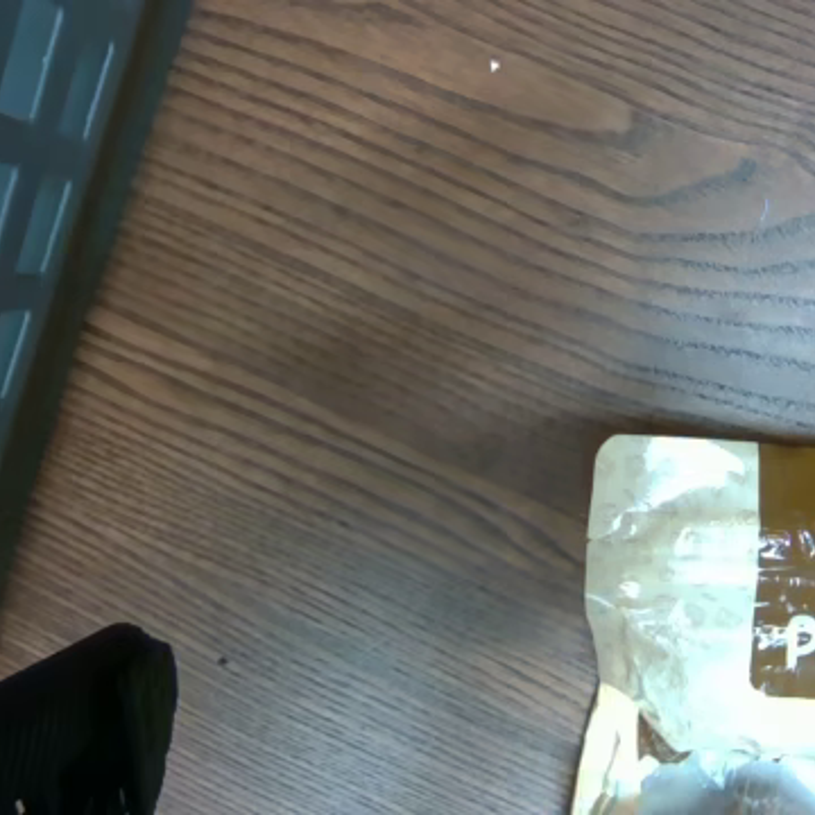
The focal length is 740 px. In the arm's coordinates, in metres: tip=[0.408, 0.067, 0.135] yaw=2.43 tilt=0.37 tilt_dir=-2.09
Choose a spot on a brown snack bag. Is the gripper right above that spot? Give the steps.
Brown snack bag: pixel (782, 553)
Where the gripper would land: (538, 473)
Error right in the image ≈ 0.065 m
Error up in the image ≈ -0.011 m
Image right, in the arm's axes = (cos(yaw), sin(yaw)) = (cos(2.43), sin(2.43)) = (-0.757, 0.653)
Image up, in the arm's axes = (-sin(yaw), cos(yaw)) = (-0.653, -0.757)
Move = error right × image right + error up × image up = 0.065 × (-0.757, 0.653) + (-0.011) × (-0.653, -0.757) = (-0.042, 0.051) m
New position = tip + move = (0.408, 0.067) + (-0.042, 0.051) = (0.366, 0.118) m
Length of the move = √((-0.042)² + 0.051²) = 0.066 m
Lined up (within 0.02 m)? 0.066 ≥ 0.02, so no
